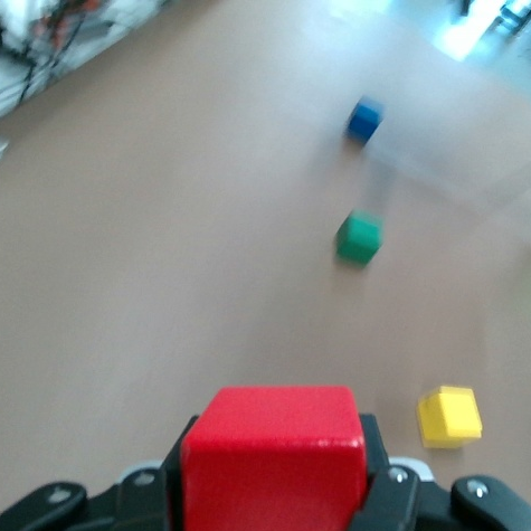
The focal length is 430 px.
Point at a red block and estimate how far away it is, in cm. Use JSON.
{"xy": [274, 457], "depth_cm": 11.7}
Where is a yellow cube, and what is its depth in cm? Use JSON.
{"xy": [447, 414], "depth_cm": 49.1}
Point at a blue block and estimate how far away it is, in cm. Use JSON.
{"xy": [366, 117], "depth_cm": 81.9}
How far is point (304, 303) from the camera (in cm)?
56.0
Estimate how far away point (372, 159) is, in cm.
83.1
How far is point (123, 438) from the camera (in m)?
0.386
